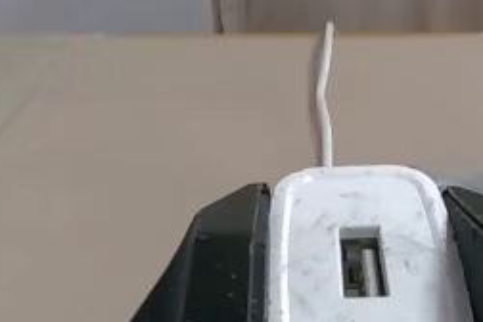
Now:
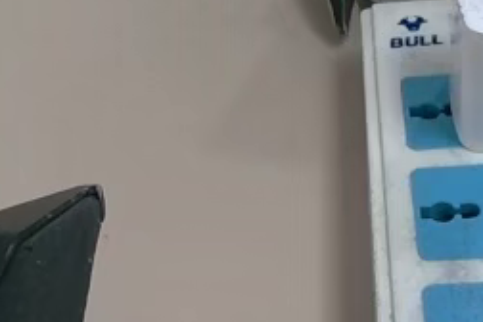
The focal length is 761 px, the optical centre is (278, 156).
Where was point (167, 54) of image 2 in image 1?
out of view
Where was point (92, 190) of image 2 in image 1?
on the gripper
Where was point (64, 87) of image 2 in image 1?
out of view
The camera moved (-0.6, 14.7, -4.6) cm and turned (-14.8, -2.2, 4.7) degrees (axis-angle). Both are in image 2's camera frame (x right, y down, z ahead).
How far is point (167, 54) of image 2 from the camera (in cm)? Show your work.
Match in image 1: out of view, so can't triangulate
Depth ~ 31.0 cm
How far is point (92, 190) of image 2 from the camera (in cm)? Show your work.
Match in image 1: it moves with the camera, so can't triangulate
Depth ~ 9.8 cm
